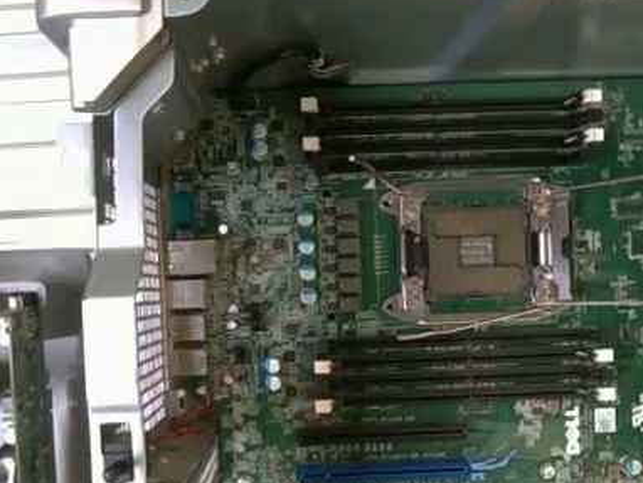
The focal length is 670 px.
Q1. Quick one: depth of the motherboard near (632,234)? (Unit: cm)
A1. 36.4 centimetres

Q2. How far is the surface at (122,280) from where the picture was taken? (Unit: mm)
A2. 209 millimetres

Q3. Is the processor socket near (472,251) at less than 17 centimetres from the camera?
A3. nope

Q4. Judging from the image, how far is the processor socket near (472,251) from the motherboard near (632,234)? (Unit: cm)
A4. 8.7 centimetres

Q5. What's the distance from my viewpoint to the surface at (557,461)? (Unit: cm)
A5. 35.4 centimetres

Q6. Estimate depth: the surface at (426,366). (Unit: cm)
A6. 35.4 centimetres

